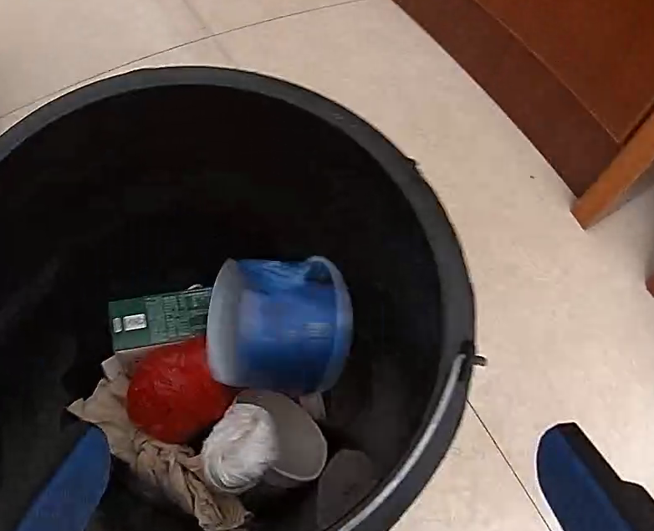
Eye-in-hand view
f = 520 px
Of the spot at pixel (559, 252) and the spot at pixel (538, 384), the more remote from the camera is the spot at pixel (559, 252).
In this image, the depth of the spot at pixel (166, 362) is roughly 296 mm.
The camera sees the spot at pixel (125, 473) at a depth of 307 mm.
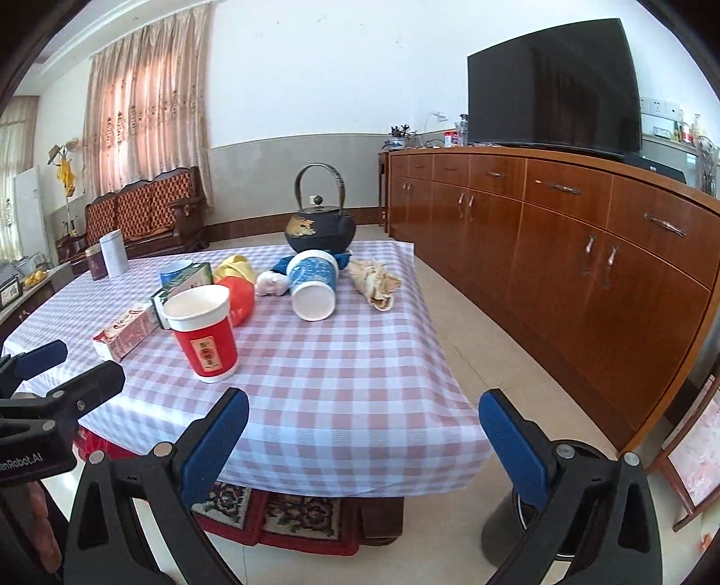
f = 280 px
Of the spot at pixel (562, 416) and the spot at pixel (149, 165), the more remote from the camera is the spot at pixel (149, 165).
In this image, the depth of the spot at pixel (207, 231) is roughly 2473 mm.
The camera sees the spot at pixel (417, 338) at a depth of 304 mm.
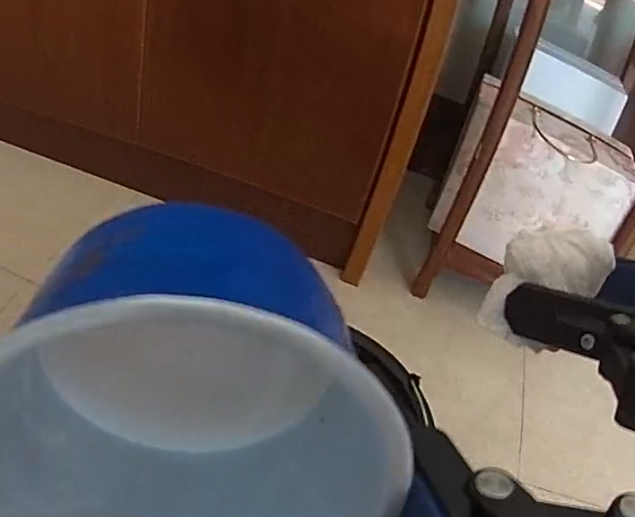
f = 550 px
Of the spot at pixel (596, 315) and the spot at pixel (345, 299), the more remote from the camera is the spot at pixel (345, 299).
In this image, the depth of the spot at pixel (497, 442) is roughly 761 mm.
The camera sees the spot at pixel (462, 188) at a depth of 793 mm.
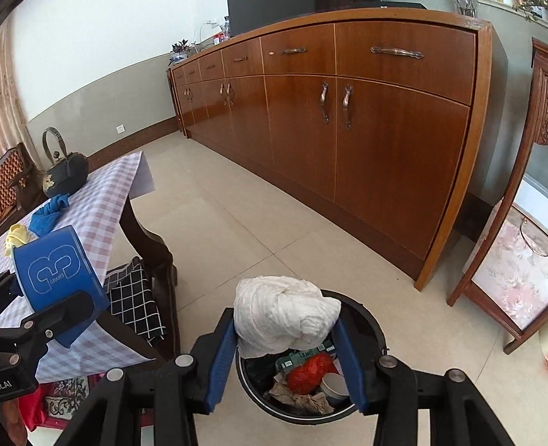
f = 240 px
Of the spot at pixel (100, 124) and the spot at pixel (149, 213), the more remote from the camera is the spot at pixel (100, 124).
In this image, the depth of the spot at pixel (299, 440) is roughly 377 mm.
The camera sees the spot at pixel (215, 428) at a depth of 411 mm.
